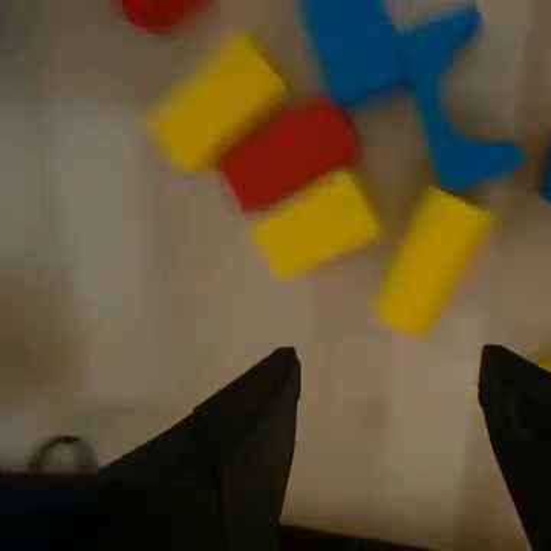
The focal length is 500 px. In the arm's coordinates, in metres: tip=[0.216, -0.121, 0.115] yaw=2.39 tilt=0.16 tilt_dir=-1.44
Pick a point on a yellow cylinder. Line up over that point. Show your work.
Yellow cylinder: pixel (432, 262)
Where the gripper would land: (402, 266)
Gap right in the picture ≈ 0.013 m
Gap up in the picture ≈ 0.002 m
Picture right, in the arm's axes = (cos(yaw), sin(yaw)) = (cos(2.39), sin(2.39)) = (-0.731, 0.683)
Picture up, in the arm's axes = (-sin(yaw), cos(yaw)) = (-0.683, -0.731)
Move = gap right × picture right + gap up × picture up = 0.013 × (-0.731, 0.683) + 0.002 × (-0.683, -0.731) = (-0.011, 0.007) m
Target = tip + move = (0.216, -0.121) + (-0.011, 0.007) = (0.205, -0.114) m
Distance to move = √((-0.011)² + 0.007²) = 0.013 m
Lined up before the move (within 0.02 m)? 0.013 < 0.02, so yes
